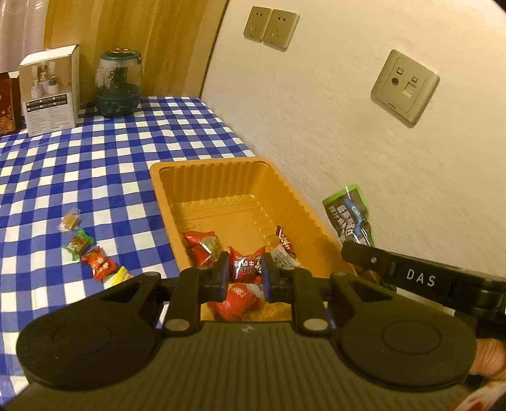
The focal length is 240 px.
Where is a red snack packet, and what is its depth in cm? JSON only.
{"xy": [206, 248], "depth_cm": 28.8}
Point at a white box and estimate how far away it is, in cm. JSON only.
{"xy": [60, 113], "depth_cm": 38.8}
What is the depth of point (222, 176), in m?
0.39
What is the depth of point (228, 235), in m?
0.36
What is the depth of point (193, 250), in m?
0.29
